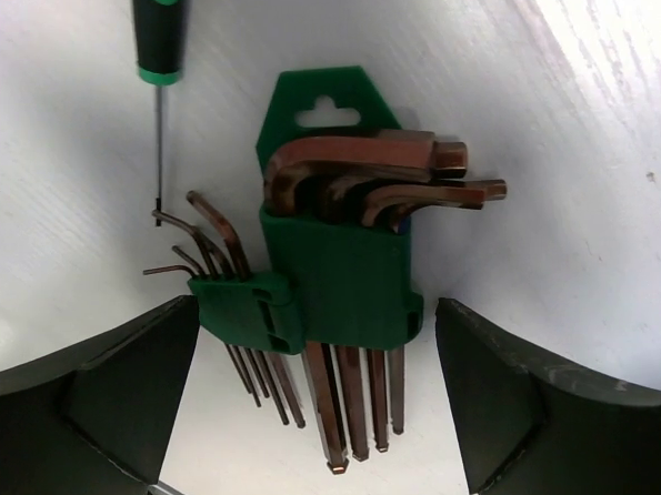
the surface at (x=171, y=283) camera depth	161 mm.
the surface at (x=523, y=199) ↔ the surface at (x=171, y=283) distance	122 mm.
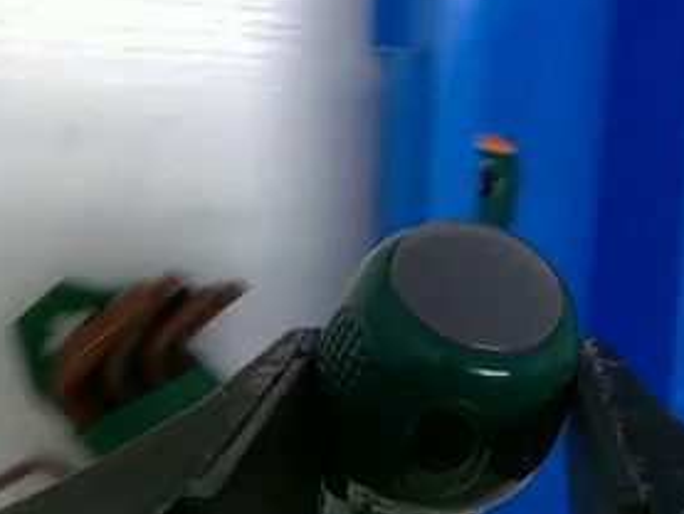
the surface at (x=467, y=171) camera depth	239 mm.
the surface at (x=346, y=438) ↔ the surface at (x=127, y=196) distance	187 mm.
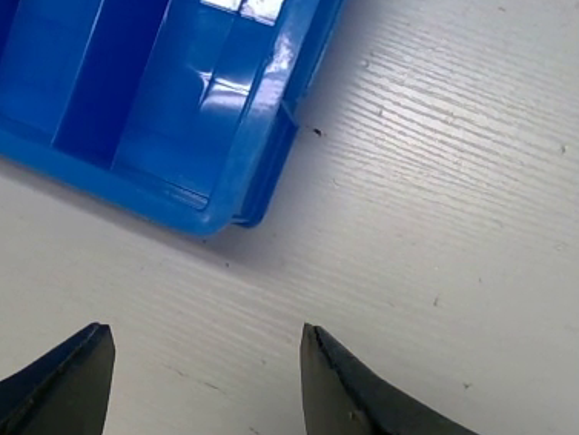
the surface at (x=479, y=425) camera depth	282 mm.
the surface at (x=157, y=277) ↔ the surface at (x=162, y=409) distance	71 mm.
